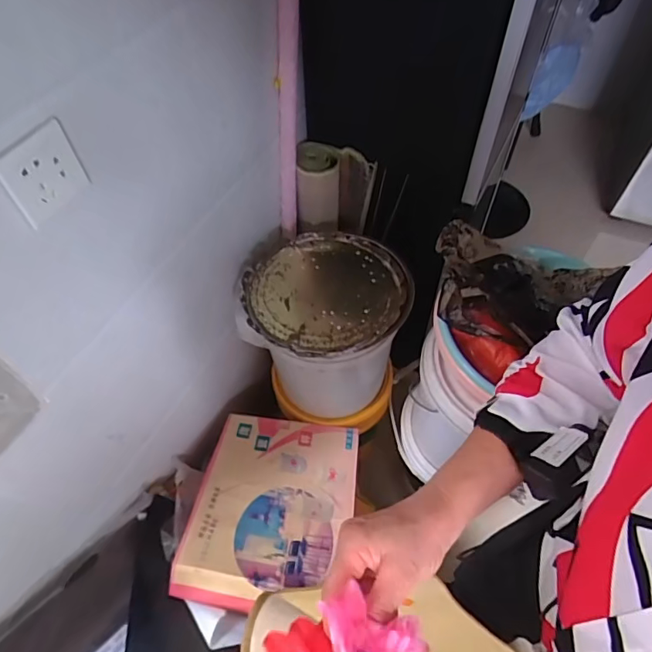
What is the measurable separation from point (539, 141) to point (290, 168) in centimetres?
204.8

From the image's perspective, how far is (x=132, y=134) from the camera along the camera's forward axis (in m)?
0.81

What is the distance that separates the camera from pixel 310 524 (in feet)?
3.08

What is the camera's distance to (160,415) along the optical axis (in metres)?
1.14

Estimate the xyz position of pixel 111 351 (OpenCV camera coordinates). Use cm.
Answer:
(-46.1, 5.6, 103.4)

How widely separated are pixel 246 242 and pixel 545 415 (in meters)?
0.80

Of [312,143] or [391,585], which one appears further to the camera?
[312,143]

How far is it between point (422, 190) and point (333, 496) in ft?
2.33

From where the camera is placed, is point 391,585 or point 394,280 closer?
point 391,585

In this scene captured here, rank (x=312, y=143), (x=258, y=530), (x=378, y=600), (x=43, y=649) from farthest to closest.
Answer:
(x=312, y=143) > (x=258, y=530) > (x=43, y=649) > (x=378, y=600)

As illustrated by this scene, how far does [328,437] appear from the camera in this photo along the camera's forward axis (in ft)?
3.64

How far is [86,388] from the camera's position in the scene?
3.397ft

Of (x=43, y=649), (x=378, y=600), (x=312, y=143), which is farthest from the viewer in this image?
(x=312, y=143)

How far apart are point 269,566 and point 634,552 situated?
690 millimetres

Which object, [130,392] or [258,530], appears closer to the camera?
[258,530]

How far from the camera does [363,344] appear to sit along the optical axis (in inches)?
33.38

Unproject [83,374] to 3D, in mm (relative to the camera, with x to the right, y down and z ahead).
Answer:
(-515, 103, 1024)

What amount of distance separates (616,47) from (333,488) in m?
2.43

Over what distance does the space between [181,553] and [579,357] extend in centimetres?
72.5

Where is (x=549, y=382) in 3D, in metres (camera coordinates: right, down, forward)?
(0.197, 0.050, 0.425)

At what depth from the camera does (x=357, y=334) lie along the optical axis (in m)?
0.86

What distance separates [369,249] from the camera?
100.5 cm

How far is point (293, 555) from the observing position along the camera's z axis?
2.874 feet
